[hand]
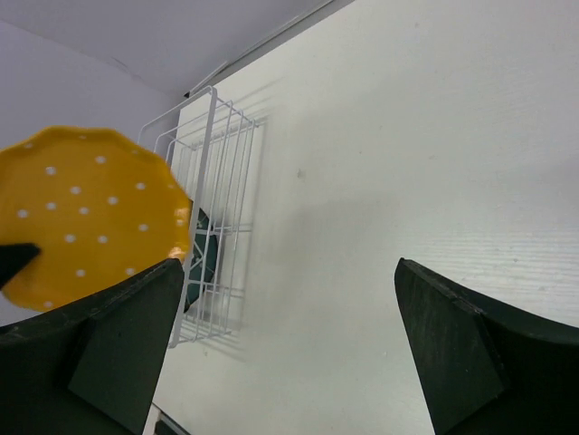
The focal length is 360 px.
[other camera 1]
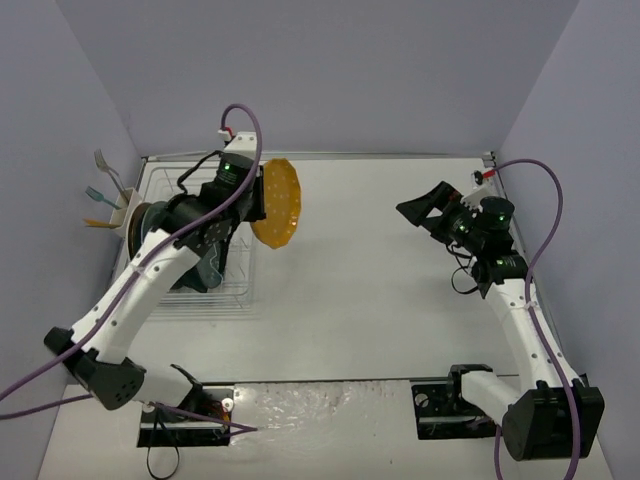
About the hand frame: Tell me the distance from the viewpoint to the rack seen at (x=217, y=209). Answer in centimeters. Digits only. 68.4
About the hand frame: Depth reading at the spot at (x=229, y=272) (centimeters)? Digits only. 61.7
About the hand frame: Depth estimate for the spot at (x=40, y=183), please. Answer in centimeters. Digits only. 33.1
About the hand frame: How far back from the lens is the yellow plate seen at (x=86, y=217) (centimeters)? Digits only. 35.1
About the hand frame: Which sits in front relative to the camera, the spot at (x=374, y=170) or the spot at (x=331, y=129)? spot at (x=374, y=170)
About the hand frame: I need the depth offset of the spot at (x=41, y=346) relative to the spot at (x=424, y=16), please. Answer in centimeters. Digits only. -35.4
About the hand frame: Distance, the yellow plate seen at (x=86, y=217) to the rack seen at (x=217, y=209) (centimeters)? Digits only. 34.0
